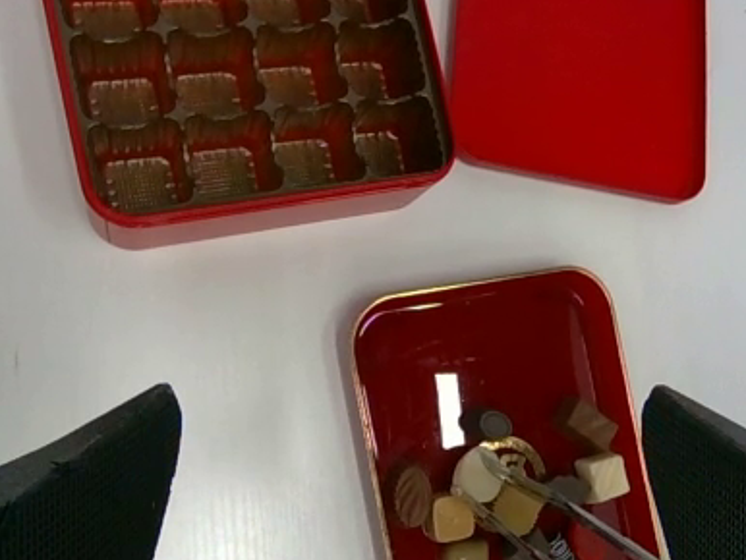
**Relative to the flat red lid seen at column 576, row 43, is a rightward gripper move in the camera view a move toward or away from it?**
toward

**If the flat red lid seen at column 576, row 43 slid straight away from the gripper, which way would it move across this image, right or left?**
right

